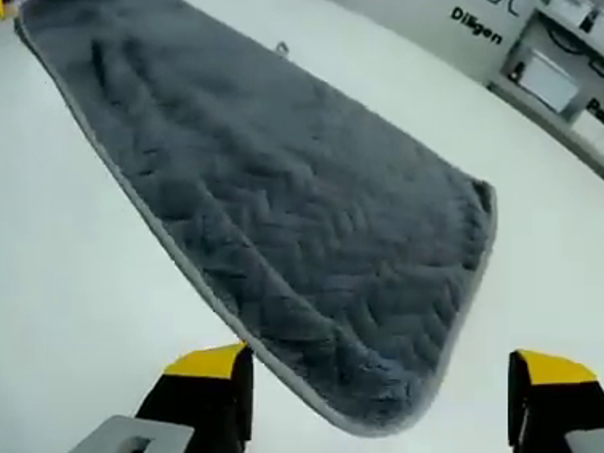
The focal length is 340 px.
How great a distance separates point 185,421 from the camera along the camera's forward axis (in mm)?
71

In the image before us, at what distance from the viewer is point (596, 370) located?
19.8 cm

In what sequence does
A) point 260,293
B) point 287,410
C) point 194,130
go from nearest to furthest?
point 287,410 < point 260,293 < point 194,130

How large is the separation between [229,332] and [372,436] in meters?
0.087

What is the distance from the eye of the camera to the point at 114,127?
0.231 meters

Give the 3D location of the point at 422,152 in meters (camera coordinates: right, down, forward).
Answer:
(0.135, -0.084, 0.361)

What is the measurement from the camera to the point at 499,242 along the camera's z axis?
29.1cm

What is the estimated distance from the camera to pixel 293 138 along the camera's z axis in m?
0.290

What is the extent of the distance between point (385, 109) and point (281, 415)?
39.4 centimetres

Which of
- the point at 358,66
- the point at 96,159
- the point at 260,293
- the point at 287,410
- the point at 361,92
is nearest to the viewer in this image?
the point at 287,410

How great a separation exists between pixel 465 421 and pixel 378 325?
0.079 metres

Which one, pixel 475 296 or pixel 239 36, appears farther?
pixel 239 36

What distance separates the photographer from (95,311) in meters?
0.144

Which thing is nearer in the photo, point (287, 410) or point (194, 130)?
point (287, 410)

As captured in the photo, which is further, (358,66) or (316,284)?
(358,66)

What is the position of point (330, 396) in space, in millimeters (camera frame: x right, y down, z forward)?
(10, 83, 150)

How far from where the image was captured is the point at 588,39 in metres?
1.197

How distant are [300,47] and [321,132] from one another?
11.08 inches

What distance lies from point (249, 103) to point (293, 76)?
123 millimetres

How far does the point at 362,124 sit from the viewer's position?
1.175 ft

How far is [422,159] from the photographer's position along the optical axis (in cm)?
34.6

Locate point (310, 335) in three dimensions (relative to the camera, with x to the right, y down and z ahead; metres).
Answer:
(0.003, 0.055, 0.167)

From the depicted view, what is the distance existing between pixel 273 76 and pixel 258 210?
233 mm
